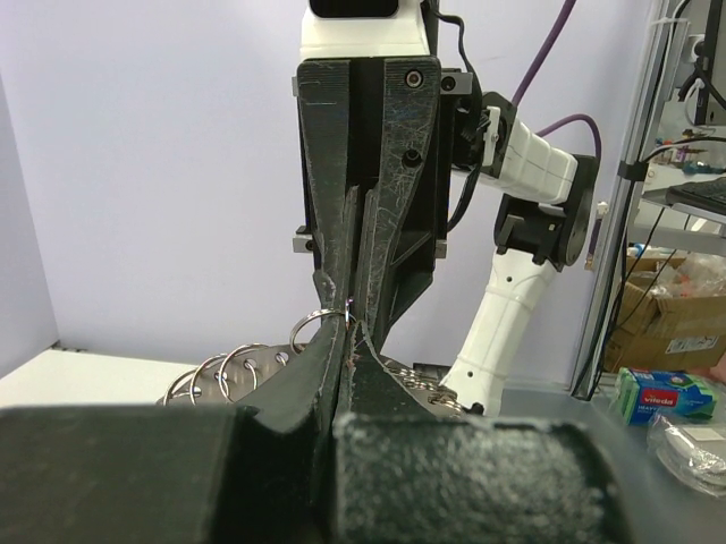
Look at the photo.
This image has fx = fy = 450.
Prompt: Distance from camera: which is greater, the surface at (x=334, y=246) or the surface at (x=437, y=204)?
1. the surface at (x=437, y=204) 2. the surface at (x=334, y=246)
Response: 1

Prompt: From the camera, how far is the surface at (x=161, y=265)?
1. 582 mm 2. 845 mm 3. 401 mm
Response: 2

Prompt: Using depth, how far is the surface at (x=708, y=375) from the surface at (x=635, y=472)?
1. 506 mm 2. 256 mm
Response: 1

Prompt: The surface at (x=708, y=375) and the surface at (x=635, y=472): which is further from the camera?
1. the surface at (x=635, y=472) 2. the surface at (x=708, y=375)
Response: 2

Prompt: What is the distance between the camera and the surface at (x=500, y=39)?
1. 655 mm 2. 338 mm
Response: 1

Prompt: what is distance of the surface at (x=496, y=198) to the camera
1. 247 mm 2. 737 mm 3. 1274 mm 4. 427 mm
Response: 2

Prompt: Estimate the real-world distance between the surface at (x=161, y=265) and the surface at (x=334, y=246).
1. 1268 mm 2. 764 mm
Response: 2

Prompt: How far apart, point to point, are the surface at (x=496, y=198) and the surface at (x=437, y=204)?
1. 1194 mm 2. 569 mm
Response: 2

